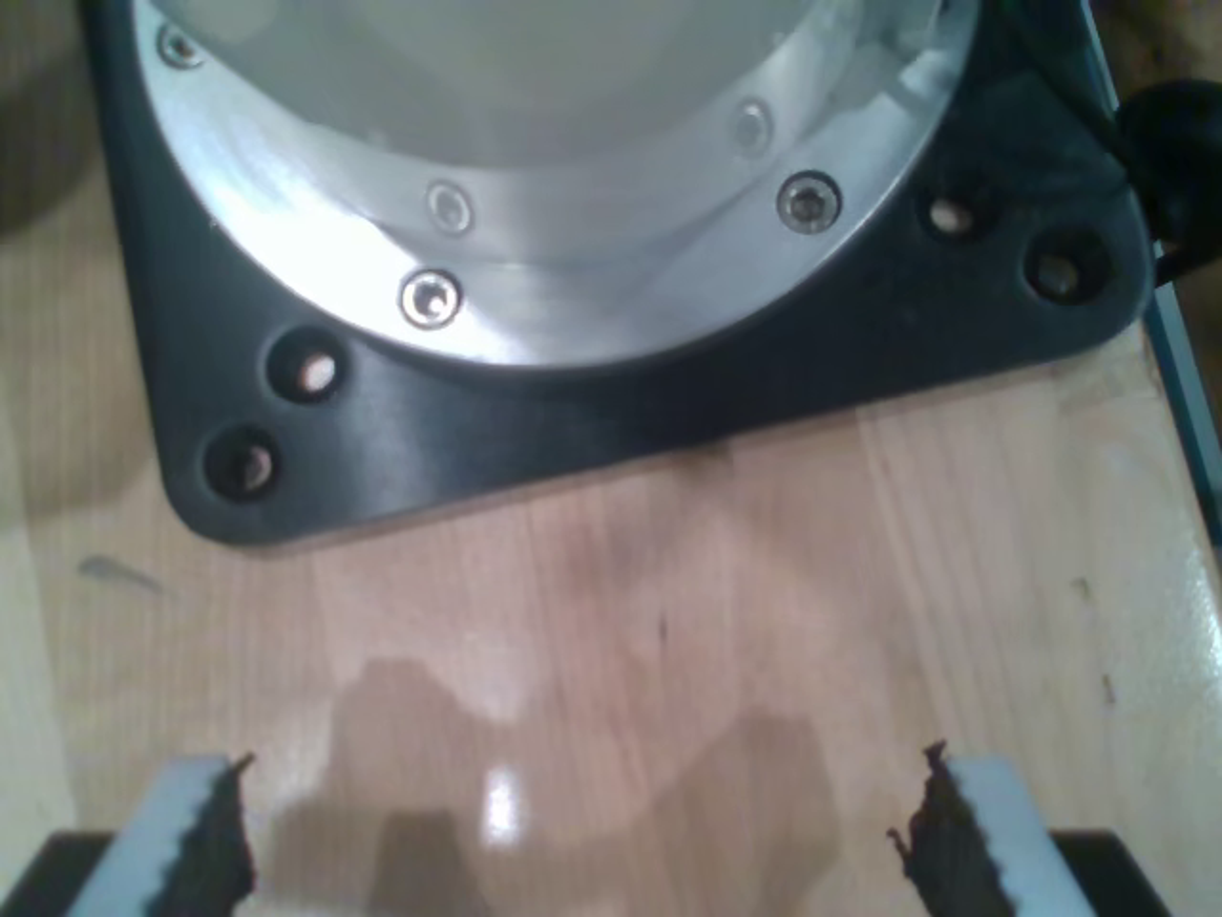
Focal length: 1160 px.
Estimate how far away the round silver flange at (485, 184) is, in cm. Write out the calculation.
Physical span ≈ 9.9 cm
Opposite edges: (189, 184), (900, 184)
Apparent span = 900 − 189 = 711 px
Depth = focal length × physical span ÷ apparent span = 1160 × 9.9 ÷ 711 = 16.2 cm
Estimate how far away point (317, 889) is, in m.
0.169
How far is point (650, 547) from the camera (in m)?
0.170
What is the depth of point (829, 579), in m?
0.167
